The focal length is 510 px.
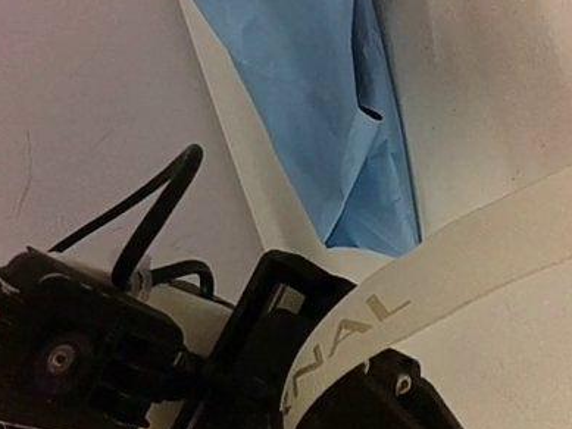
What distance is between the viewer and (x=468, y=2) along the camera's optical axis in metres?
0.221

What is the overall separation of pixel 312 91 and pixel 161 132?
1.328ft

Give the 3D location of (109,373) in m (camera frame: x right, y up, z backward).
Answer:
(-0.042, -0.039, -0.114)

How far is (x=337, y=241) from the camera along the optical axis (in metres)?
0.441

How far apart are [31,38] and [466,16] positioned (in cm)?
58.8

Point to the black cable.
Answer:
[152,212]

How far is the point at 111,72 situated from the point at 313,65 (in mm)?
440

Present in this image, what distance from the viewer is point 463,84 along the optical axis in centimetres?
24.9

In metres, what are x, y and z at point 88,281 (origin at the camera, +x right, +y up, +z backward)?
(-0.043, -0.015, -0.105)

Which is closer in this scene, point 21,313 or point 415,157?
point 21,313

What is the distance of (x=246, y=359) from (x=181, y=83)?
1.976ft

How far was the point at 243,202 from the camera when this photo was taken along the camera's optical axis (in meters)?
0.721

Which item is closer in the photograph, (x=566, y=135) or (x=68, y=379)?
(x=68, y=379)

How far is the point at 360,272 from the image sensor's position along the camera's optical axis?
452mm

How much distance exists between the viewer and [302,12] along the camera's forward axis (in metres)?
0.281

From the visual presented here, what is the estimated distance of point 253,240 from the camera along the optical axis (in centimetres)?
72.9

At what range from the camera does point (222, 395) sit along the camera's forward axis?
0.135m

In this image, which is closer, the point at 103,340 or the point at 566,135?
the point at 103,340
